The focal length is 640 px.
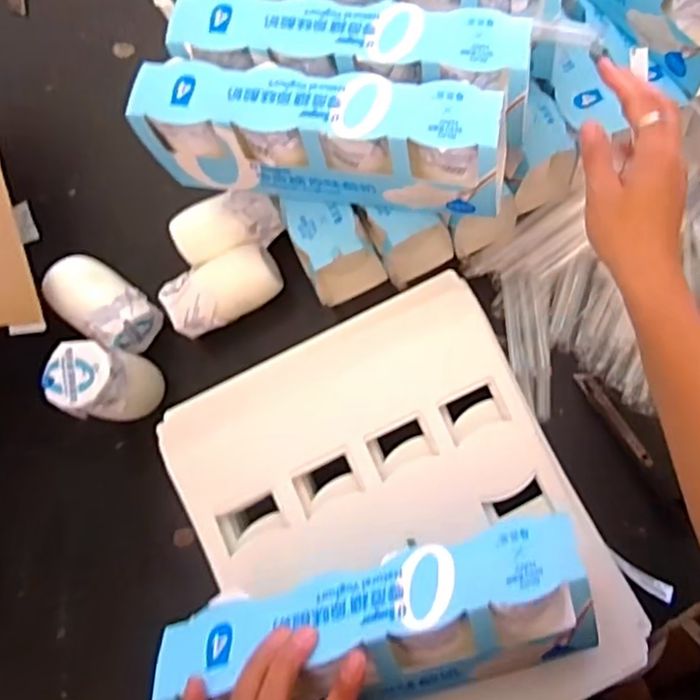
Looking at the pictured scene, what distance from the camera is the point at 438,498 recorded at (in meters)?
0.517

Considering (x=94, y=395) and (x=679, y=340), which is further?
(x=94, y=395)

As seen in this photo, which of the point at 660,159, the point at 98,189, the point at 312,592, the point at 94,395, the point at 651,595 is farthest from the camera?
the point at 98,189

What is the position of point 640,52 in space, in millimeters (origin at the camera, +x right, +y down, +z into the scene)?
(243, -251, 478)

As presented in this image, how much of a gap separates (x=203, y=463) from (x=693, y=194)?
49.4cm

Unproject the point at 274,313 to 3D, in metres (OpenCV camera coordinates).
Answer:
(-0.066, -0.038, 0.652)

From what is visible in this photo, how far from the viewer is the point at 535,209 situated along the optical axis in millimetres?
575

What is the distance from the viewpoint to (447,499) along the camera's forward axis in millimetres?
515

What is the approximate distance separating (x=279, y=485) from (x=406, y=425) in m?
0.110

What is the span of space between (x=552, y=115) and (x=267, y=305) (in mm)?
325

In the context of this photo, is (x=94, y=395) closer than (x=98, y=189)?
Yes

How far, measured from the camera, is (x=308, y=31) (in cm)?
46.7

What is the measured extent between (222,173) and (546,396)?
1.086 ft

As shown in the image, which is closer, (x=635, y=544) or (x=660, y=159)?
(x=660, y=159)

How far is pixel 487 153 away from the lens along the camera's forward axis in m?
0.429

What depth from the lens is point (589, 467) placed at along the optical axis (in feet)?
1.813

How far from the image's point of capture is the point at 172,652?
0.450 meters

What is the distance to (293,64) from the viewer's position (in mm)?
482

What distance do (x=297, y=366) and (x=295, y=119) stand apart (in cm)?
20.3

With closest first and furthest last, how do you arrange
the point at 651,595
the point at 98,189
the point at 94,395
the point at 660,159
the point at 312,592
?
the point at 660,159
the point at 312,592
the point at 651,595
the point at 94,395
the point at 98,189

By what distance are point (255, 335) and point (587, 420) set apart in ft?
1.077

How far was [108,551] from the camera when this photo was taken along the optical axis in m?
0.630

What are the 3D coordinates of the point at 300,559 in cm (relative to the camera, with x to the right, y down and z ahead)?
(-3.1, 16.1, 53.2)
